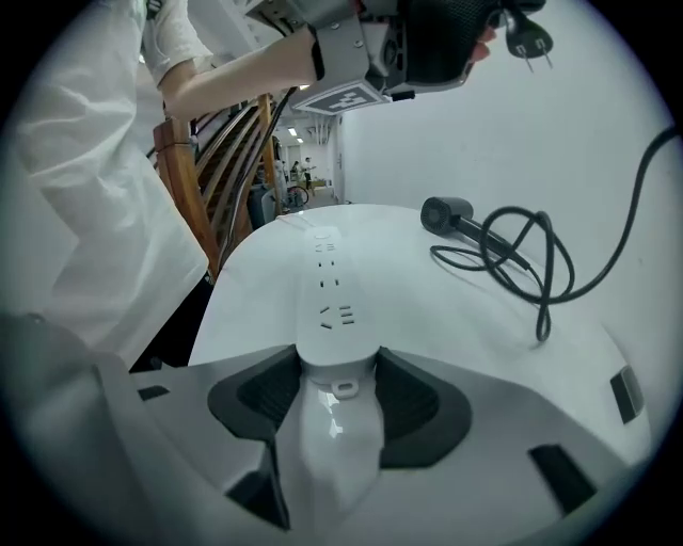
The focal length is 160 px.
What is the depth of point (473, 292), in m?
0.16
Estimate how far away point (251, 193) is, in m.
1.85
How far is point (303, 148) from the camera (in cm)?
339.1
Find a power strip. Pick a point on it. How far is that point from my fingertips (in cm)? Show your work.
Where the fingertips would meet: pixel (332, 346), depth: about 10.7 cm
Power strip: pixel (337, 346), depth: about 8.8 cm
Ahead = object depth - fingertip depth = 8.8 - 10.7 = -1.9 cm
Right of the fingertips: about 0.4 cm
Down from the fingertips: about -0.9 cm
Distance = sqrt(ahead^2 + right^2 + down^2) = sqrt((-1.9)^2 + 0.4^2 + (-0.9)^2) = 2.1 cm
